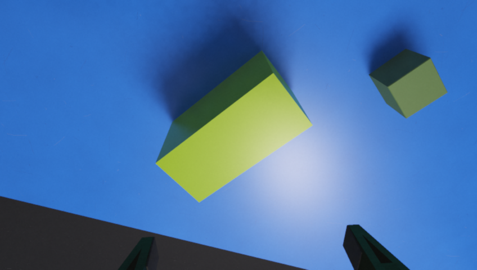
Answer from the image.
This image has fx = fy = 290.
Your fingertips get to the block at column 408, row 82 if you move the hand 13.2 centimeters to the right, 3.2 centimeters up and 11.8 centimeters forward.
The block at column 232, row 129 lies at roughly 20.0 centimeters from the camera.
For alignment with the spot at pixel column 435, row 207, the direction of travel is right.
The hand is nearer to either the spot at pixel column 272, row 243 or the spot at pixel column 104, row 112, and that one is the spot at pixel column 104, row 112.
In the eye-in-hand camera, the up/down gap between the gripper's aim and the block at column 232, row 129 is 1.3 centimeters up.
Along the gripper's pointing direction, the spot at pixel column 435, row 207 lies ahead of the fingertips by 14.8 centimeters.
